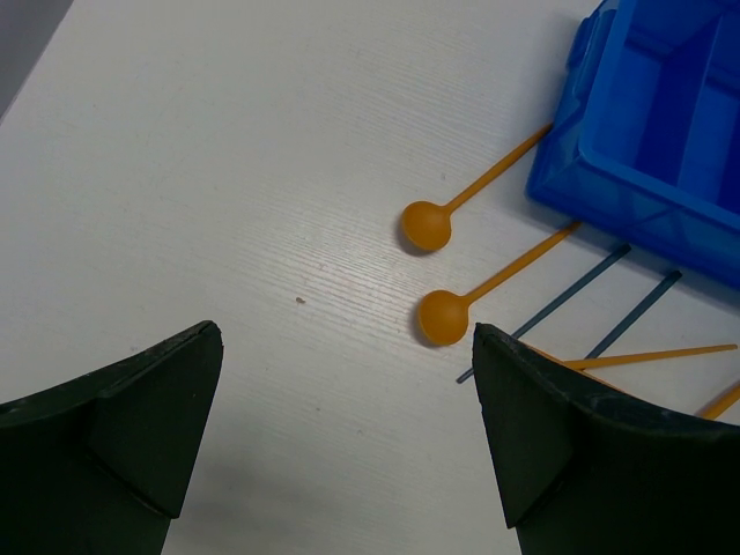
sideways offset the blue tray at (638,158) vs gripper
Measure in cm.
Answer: Right by 24.3 cm
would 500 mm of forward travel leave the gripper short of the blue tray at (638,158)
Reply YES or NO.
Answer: NO
